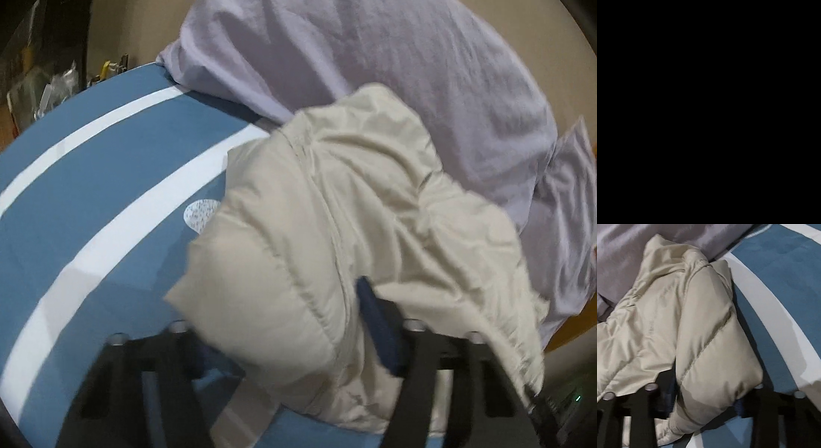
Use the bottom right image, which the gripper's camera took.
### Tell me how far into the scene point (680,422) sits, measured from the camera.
3.8 in

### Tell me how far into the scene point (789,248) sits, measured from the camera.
5.6 in

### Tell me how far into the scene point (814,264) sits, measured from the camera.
4.6 in

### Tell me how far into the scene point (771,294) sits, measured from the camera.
5.5 in

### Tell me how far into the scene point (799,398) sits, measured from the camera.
2.7 in

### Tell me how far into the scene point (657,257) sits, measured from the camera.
6.5 in

